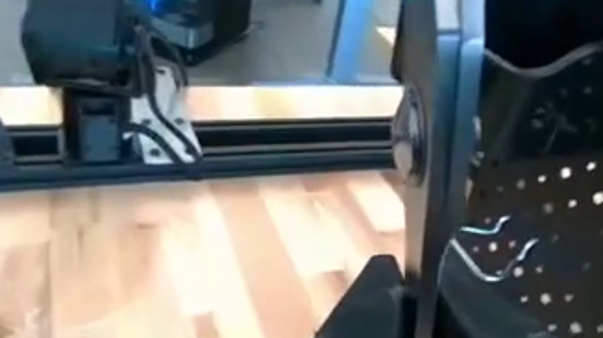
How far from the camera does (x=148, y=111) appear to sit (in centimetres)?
52.6

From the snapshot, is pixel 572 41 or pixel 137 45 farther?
pixel 137 45

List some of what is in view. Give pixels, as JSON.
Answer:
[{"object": "scissor blades", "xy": [426, 133]}]

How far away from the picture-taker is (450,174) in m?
0.077

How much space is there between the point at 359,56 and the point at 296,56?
433mm

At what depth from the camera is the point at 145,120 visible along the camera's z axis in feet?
1.736

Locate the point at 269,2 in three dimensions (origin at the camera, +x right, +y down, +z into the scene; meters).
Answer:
(-0.155, -0.838, 3.074)

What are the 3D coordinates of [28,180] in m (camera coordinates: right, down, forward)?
(-0.217, 0.009, 0.496)

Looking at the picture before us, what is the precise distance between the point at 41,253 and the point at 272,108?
30.8 centimetres

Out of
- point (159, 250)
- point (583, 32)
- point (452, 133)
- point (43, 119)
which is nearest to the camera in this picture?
point (452, 133)

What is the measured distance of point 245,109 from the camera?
0.661 m

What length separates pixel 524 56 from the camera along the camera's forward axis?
301 mm

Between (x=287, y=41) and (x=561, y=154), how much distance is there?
251.9 centimetres

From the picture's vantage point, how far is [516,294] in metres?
0.362

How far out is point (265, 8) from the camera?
2.988 metres

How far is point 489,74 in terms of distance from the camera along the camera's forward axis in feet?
0.727

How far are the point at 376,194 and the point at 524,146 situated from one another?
0.340 meters

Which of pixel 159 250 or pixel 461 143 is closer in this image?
pixel 461 143
